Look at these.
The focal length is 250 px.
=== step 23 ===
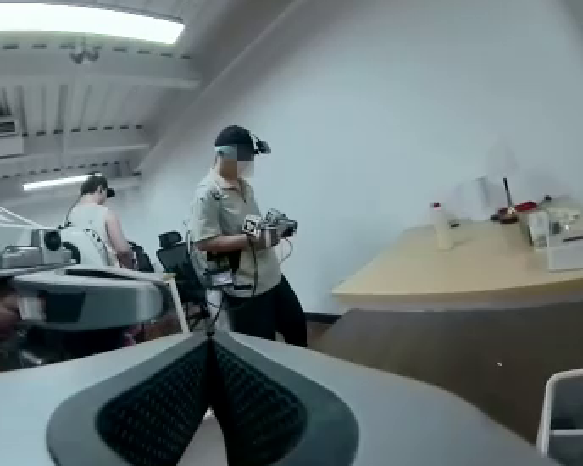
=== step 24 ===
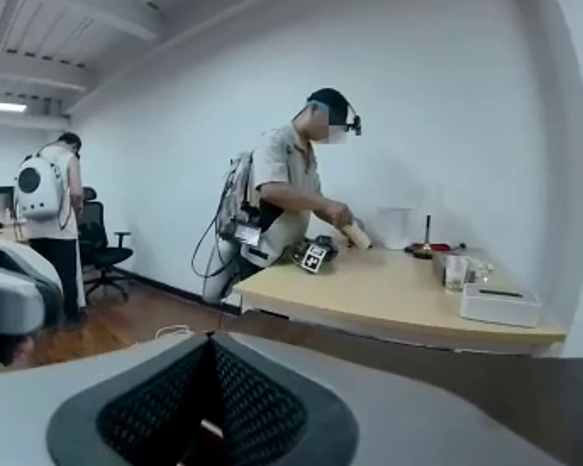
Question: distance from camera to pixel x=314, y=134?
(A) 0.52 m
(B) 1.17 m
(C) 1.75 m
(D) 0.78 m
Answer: B

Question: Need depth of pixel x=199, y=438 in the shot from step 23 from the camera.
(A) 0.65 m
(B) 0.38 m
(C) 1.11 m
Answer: B

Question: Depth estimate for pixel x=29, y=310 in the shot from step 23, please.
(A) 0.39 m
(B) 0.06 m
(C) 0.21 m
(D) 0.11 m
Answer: D

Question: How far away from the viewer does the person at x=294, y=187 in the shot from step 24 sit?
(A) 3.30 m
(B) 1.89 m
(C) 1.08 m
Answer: C

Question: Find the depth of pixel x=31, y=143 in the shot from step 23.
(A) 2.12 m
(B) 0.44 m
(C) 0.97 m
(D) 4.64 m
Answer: A

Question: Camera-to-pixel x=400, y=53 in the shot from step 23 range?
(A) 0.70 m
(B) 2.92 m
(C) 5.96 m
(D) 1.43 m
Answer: D

